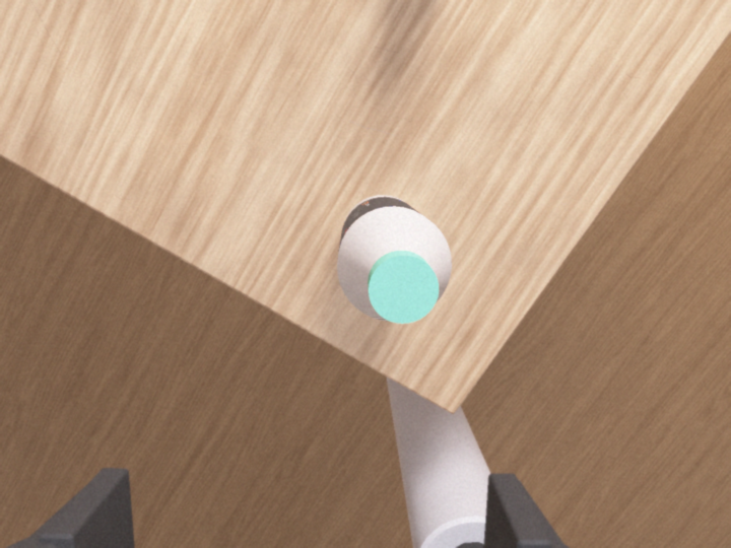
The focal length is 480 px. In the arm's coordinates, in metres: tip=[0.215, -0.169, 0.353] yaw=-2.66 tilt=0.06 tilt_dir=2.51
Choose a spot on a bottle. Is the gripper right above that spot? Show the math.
Bottle: pixel (397, 271)
Where the gripper would land: (340, 260)
Gap right in the image ~ 0.027 m
Gap up in the image ~ 0.026 m (measured parallel to the ground, though from here the point appears below the landing spot)
Image right, in the arm's axes = (cos(yaw), sin(yaw)) = (cos(-2.66), sin(-2.66)) = (-0.886, -0.463)
Image up, in the arm's axes = (-sin(yaw), cos(yaw)) = (0.463, -0.886)
Move = gap right * image right + gap up * image up = 0.027 * (-0.886, -0.463) + 0.026 * (0.463, -0.886) = (-0.012, -0.036) m
Target = tip + move = (0.215, -0.169) + (-0.012, -0.036) = (0.203, -0.205) m
Distance to move = sqrt((-0.012)**2 + (-0.036)**2) = 0.038 m
Lined up (within 0.02 m)? 0.038 >= 0.02, so no
